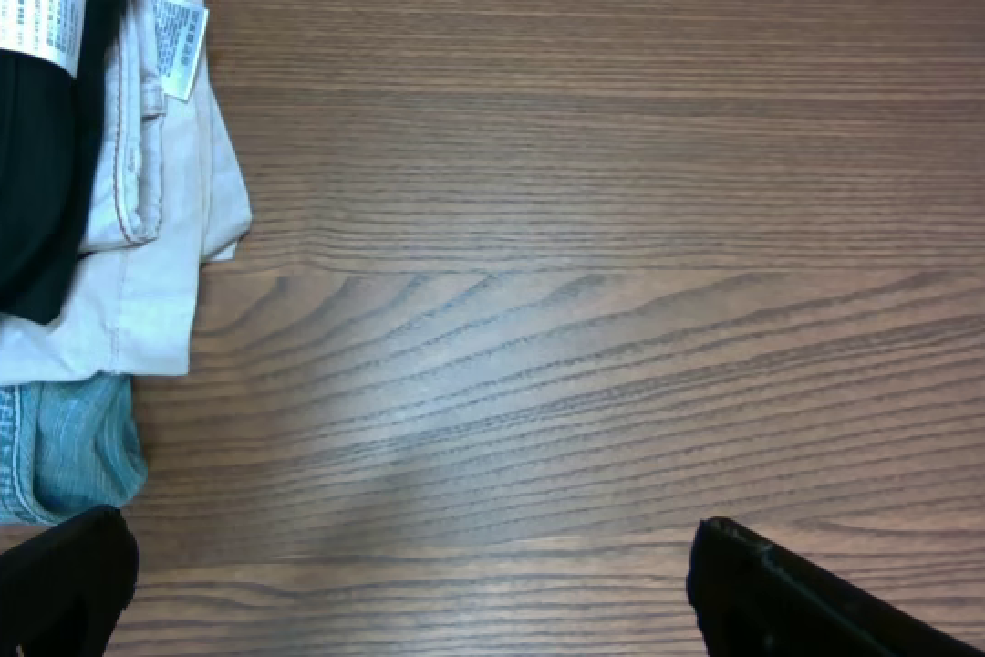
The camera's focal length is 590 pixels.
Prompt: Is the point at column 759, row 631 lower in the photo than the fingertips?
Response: Yes

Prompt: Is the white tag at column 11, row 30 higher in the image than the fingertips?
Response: Yes

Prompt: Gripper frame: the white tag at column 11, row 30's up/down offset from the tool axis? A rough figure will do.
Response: Up 75 mm

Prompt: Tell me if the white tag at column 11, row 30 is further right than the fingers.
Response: No

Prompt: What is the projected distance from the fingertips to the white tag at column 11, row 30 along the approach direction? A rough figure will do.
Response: About 113 mm

